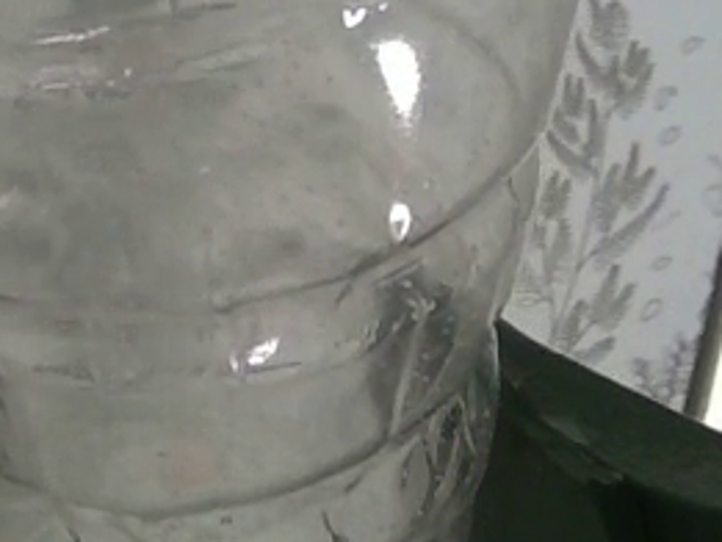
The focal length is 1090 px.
the surface at (x=560, y=501) camera range:
8.9 cm
deeper of the surface at (x=538, y=449) and the surface at (x=585, y=305):
the surface at (x=585, y=305)
which nearer the surface at (x=629, y=477) or the surface at (x=526, y=311):
the surface at (x=629, y=477)
camera depth of the surface at (x=540, y=136):
31.0 cm
